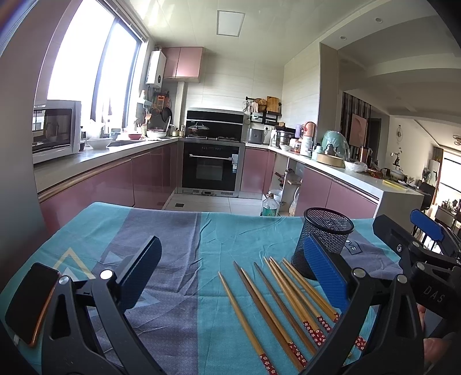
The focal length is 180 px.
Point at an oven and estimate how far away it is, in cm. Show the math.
Position in the image: (212, 164)
Opposite edges: (182, 165), (242, 169)
Size in pixels = √((242 − 182)² + (169 − 165)²) = 60 px
Physical size ≈ 82.9 cm
Depth = focal length × physical size ÷ size in pixels = 180 × 82.9 ÷ 60 = 248.7 cm
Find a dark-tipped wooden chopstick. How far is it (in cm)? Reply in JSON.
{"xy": [247, 328], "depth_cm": 15.2}
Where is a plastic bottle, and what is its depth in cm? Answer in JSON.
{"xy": [269, 204], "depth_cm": 184.2}
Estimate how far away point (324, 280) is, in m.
0.078
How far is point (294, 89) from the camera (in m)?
2.194
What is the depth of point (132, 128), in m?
1.901
